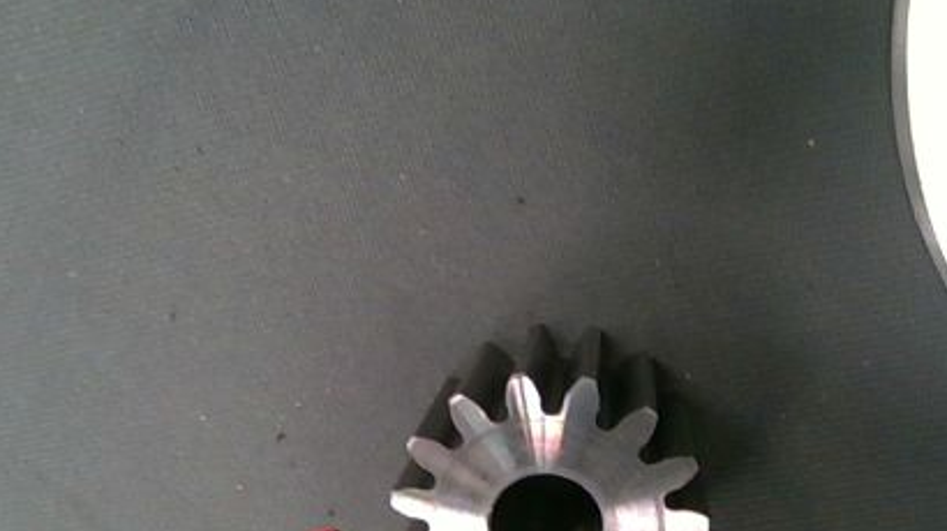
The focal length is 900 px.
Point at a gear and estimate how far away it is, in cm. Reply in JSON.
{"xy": [541, 479], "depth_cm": 11.9}
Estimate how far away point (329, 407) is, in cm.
14.4
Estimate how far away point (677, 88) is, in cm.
12.3
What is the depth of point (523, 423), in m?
0.112
